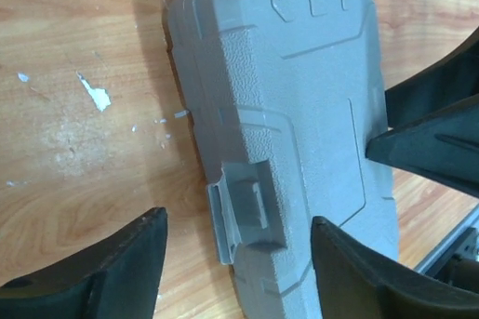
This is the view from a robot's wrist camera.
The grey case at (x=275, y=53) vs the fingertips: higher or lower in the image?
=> Higher.
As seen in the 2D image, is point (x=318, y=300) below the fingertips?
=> Yes.
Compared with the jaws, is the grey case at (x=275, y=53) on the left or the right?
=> Right.
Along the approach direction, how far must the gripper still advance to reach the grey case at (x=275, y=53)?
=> 58mm.
